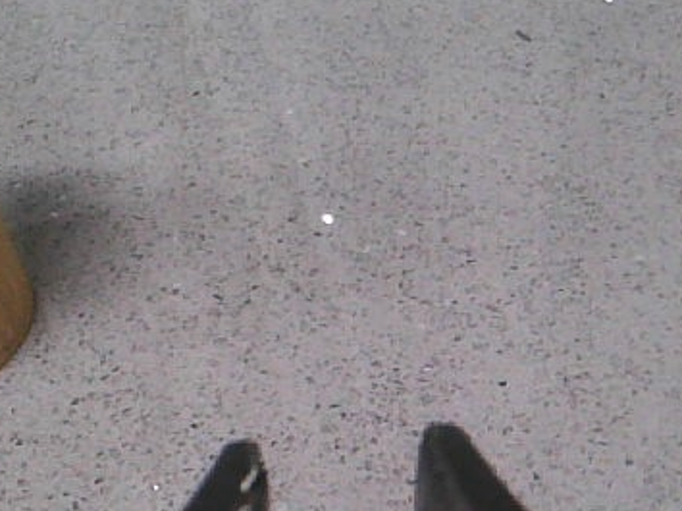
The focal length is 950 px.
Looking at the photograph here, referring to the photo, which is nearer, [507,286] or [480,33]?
[507,286]

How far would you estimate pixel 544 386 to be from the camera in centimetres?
32.7

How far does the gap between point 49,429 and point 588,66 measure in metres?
0.288

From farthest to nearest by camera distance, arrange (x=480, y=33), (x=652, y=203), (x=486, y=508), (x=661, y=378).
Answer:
(x=480, y=33), (x=652, y=203), (x=661, y=378), (x=486, y=508)

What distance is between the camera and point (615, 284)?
35.6cm

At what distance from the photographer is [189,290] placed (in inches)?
14.43

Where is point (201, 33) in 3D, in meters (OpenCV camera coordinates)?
(-0.072, -0.113, 0.485)

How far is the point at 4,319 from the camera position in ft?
1.112

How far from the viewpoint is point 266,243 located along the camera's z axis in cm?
38.1

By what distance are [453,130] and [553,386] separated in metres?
0.140

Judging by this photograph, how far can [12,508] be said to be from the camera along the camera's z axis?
12.12 inches

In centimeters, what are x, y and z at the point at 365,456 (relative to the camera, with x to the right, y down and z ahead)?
(0.8, 6.6, 31.3)

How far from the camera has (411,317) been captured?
0.351 m

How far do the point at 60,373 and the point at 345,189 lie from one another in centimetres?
13.7

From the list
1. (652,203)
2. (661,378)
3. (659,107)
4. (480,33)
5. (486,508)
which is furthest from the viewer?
(480,33)

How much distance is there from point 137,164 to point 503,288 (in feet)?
0.562

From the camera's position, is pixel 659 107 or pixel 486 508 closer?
pixel 486 508

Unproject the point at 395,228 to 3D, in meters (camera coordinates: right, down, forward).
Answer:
(0.022, -0.011, 0.382)

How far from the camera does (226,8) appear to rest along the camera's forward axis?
1.636 feet

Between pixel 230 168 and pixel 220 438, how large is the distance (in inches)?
5.38

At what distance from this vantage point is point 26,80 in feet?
1.528

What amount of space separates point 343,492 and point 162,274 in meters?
0.120
